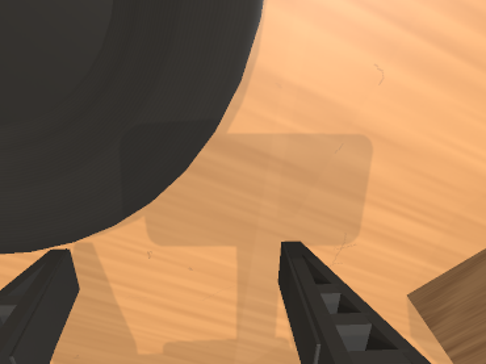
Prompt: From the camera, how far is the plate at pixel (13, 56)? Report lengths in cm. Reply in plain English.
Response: Relative to the camera, the plate at pixel (13, 56) sits at a depth of 9.0 cm.

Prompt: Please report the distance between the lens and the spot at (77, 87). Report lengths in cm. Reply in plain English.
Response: The distance from the camera to the spot at (77, 87) is 9.5 cm.

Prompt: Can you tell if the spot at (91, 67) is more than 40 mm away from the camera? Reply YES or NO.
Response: YES

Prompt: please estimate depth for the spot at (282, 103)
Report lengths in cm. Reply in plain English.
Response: The range from the camera to the spot at (282, 103) is 10.7 cm.

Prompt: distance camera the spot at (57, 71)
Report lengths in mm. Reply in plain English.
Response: The spot at (57, 71) is at a depth of 93 mm.

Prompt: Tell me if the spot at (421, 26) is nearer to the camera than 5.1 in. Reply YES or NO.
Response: YES

